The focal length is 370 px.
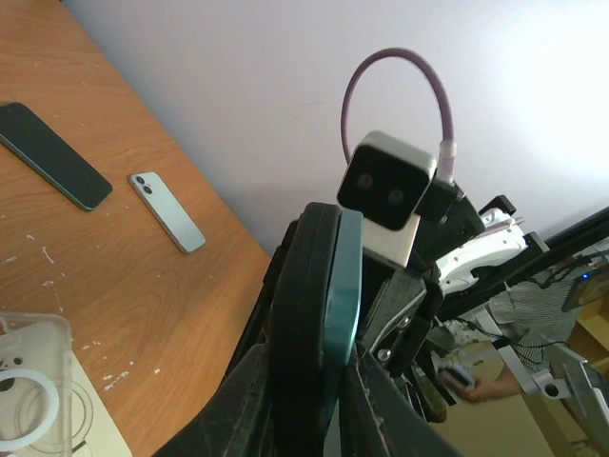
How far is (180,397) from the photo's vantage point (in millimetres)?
410

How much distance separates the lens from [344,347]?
80mm

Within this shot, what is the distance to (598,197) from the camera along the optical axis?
0.717 meters

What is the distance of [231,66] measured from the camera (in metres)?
0.738

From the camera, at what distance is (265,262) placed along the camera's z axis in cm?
79.4

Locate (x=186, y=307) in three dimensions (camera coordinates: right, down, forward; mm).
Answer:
(-155, 106, 504)

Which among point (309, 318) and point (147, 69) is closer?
point (309, 318)

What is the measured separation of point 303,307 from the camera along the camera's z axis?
8.2cm

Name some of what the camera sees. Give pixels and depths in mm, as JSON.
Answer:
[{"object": "thicker black shell", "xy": [303, 314], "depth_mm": 81}]

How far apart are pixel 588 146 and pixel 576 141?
2.4cm

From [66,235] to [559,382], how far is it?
91.3 centimetres

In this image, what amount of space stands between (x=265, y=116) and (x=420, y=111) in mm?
307

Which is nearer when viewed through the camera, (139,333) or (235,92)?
(139,333)

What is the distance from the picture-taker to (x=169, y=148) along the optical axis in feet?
2.383

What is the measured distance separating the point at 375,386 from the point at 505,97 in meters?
0.766

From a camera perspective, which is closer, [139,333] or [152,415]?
[152,415]

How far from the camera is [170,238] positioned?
56.4 cm

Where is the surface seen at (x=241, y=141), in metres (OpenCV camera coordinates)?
(-0.126, -0.185, 0.782)
